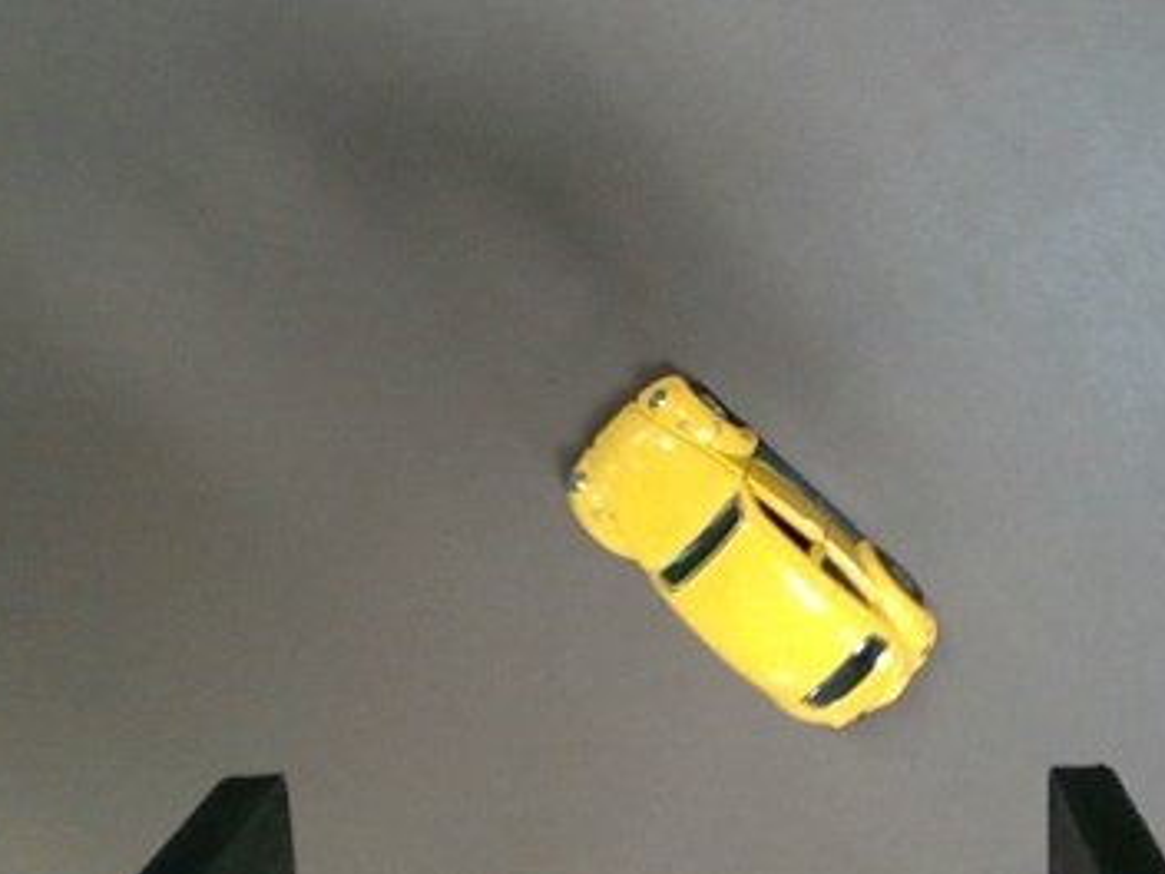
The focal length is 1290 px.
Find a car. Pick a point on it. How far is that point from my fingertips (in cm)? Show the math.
Where the fingertips would meet: at (675, 786), depth ≈ 16.4 cm
Car: at (752, 594), depth ≈ 31.2 cm
Ahead = object depth − fingertip depth = 31.2 − 16.4 = 14.8 cm
Right of the fingertips ≈ 0.9 cm
Down from the fingertips ≈ 0.7 cm
Distance = √(ahead² + right² + down²) = √(14.8² + 0.9² + 0.7²) = 14.8 cm
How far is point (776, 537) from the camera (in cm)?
31.2
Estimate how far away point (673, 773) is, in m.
0.368
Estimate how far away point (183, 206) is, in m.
0.356
